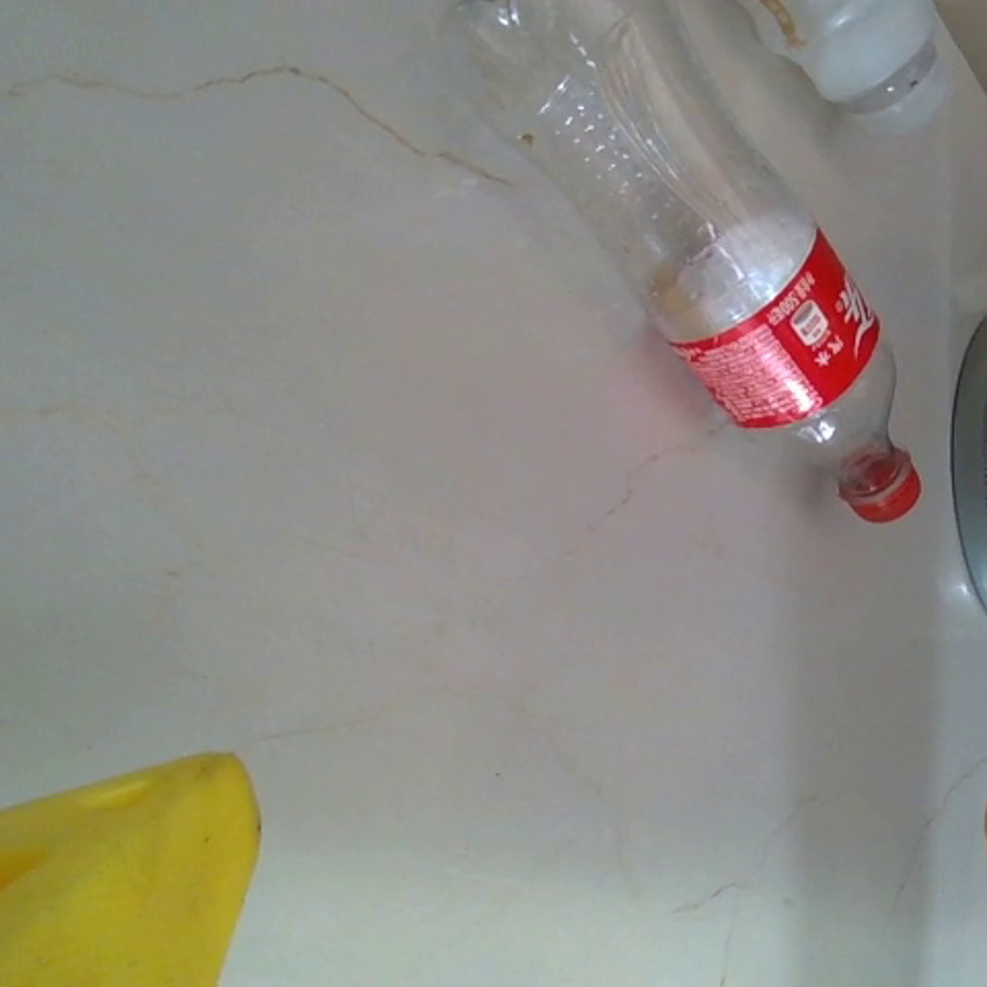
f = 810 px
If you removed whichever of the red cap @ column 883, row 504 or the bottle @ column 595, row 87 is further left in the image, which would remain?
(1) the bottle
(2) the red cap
(2)
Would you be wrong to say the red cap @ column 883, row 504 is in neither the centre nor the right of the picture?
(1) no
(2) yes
(2)
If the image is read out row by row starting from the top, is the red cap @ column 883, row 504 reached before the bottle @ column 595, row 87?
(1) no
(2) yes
(1)
